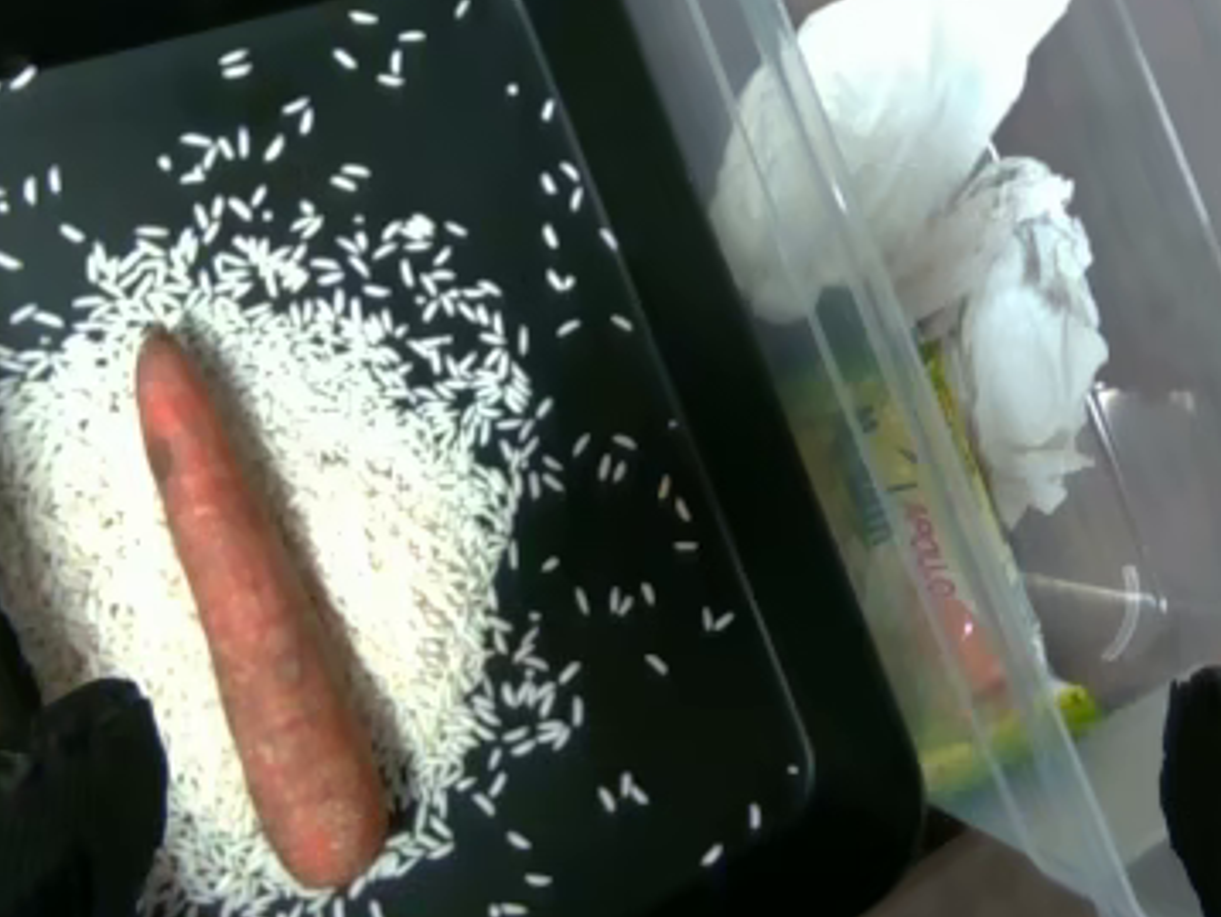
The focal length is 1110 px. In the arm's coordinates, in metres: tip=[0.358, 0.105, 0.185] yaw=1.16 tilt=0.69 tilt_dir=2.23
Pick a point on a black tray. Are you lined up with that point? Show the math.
Black tray: pixel (769, 727)
Spot straight below the gripper: (360, 579)
Gap right in the image ≈ 0.111 m
Gap up in the image ≈ -0.042 m
Image right, in the arm's axes = (cos(yaw), sin(yaw)) = (cos(1.16), sin(1.16)) = (0.399, 0.917)
Image up, in the arm's axes = (-sin(yaw), cos(yaw)) = (-0.917, 0.399)
Move = gap right · image right + gap up · image up = 0.111 · (0.399, 0.917) + (-0.042) · (-0.917, 0.399) = (0.083, 0.085) m
Goal = tip + move = (0.358, 0.105) + (0.083, 0.085) = (0.441, 0.190) m
Distance to move = √(0.083² + 0.085²) = 0.119 m
Lined up (within 0.02 m)? 0.119 ≥ 0.02, so no
